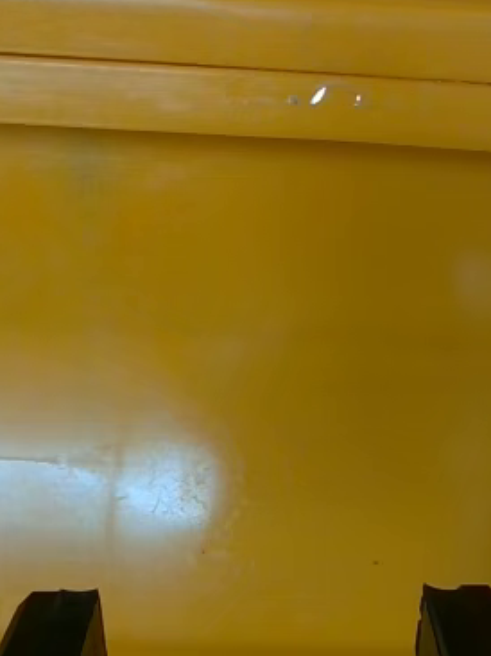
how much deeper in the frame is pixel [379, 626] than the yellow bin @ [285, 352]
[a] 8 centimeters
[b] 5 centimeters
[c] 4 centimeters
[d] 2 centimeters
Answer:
[b] 5 centimeters
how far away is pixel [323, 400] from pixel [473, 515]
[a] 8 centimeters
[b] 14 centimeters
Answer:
[a] 8 centimeters
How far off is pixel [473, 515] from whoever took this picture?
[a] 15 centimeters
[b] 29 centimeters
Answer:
[b] 29 centimeters
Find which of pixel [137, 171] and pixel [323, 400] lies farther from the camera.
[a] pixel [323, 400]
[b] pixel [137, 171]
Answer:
[a] pixel [323, 400]
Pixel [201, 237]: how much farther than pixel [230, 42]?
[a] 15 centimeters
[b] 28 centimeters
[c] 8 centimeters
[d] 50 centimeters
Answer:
[c] 8 centimeters
